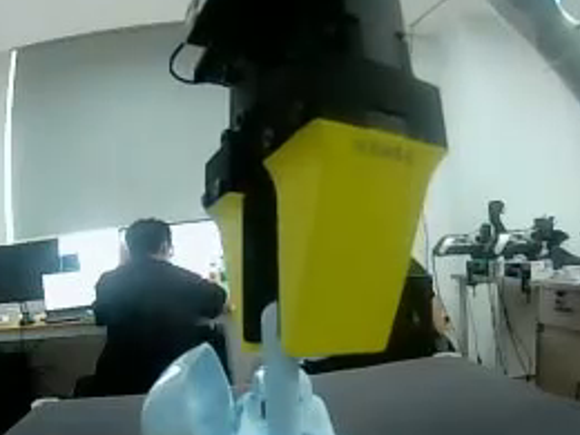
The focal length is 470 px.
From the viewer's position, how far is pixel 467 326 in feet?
8.270

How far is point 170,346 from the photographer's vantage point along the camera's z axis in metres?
1.728

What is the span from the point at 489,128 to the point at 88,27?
105.05 inches

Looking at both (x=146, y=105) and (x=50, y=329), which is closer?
(x=50, y=329)

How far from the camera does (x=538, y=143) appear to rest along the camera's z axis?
116.51 inches

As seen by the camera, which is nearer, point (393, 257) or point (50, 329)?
point (393, 257)

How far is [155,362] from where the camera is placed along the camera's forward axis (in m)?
1.698

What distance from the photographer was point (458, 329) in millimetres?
2607

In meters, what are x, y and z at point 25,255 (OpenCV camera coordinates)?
(-1.430, 0.159, 2.259)

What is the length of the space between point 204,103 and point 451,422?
8.433 ft

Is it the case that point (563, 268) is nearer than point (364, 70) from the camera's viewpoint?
No

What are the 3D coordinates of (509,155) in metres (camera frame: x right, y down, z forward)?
(1.483, -0.469, 2.942)

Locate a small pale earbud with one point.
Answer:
(271, 349)

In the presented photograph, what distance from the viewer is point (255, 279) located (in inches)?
4.19

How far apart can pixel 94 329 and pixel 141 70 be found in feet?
5.344

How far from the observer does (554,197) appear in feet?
9.620

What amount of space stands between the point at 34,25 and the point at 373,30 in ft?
9.938

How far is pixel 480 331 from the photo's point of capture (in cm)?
243.6
